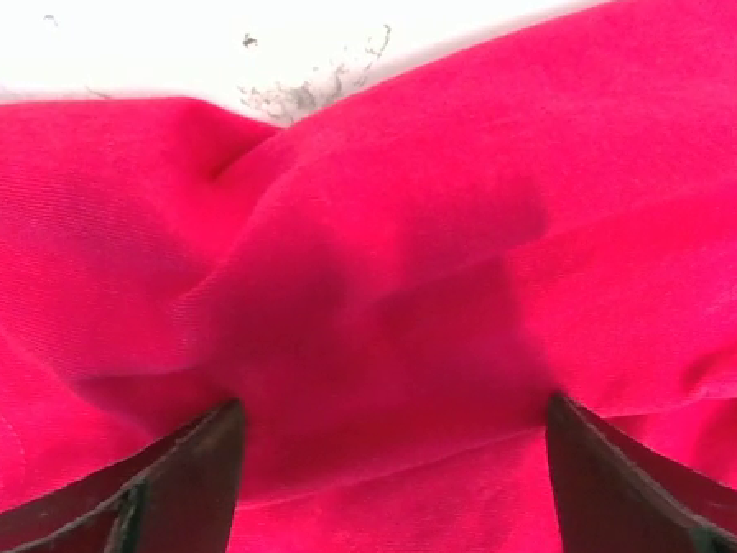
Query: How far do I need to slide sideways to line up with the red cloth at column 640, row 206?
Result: Right by 50 millimetres.
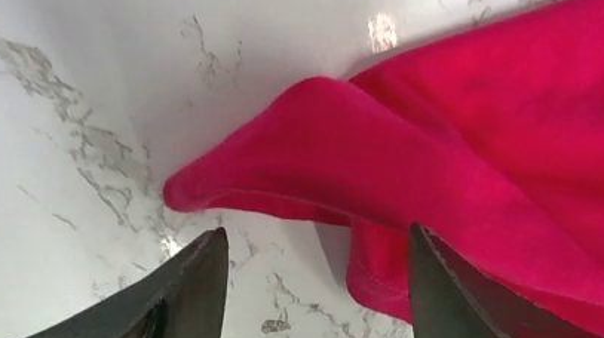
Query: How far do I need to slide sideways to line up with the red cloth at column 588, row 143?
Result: Right by 98 millimetres.
